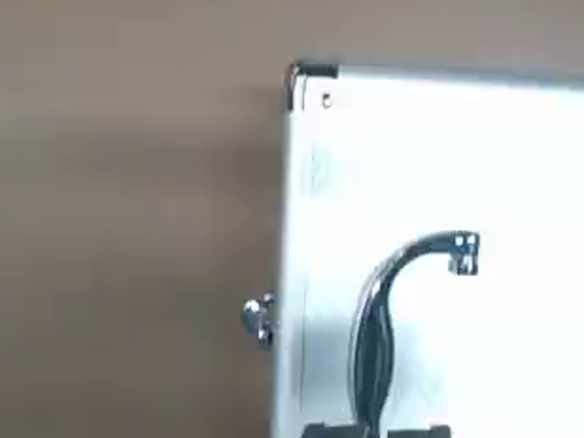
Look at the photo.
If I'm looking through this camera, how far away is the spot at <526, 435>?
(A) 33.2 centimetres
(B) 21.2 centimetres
(A)
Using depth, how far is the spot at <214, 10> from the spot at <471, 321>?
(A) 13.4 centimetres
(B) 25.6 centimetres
(B)
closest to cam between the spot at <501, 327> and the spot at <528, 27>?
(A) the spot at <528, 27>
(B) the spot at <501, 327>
(B)
